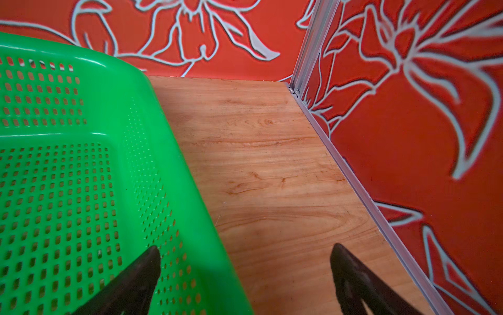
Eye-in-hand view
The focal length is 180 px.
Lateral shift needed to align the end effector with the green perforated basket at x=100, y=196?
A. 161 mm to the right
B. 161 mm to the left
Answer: B
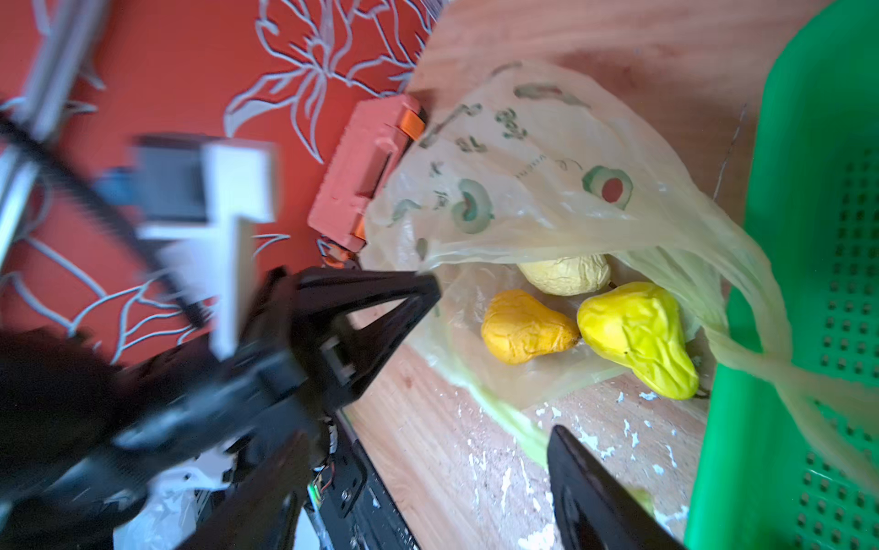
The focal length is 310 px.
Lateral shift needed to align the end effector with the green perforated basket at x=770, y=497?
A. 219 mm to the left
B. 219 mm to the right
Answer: B
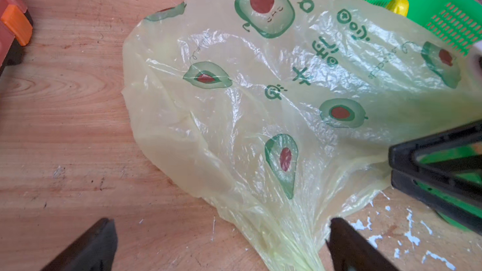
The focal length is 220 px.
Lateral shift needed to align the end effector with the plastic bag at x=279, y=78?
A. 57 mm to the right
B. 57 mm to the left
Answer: A
